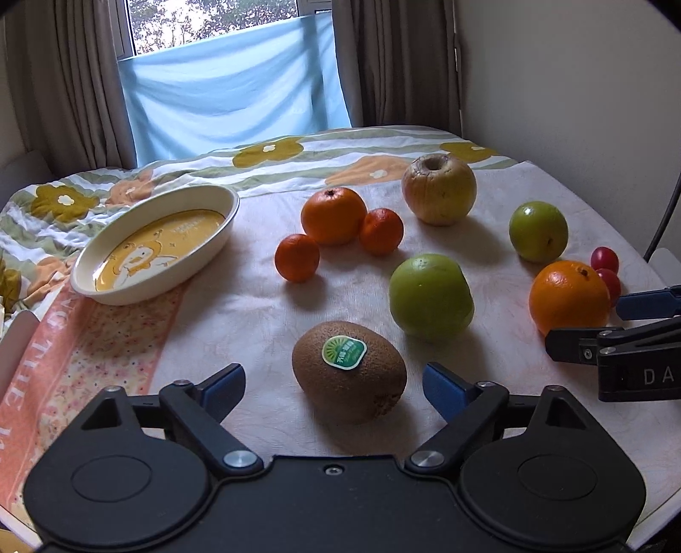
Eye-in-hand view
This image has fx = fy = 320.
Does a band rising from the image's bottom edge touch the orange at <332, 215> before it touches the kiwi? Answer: no
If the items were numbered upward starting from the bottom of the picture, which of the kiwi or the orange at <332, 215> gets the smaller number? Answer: the kiwi
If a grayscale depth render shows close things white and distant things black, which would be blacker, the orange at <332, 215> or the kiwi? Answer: the orange
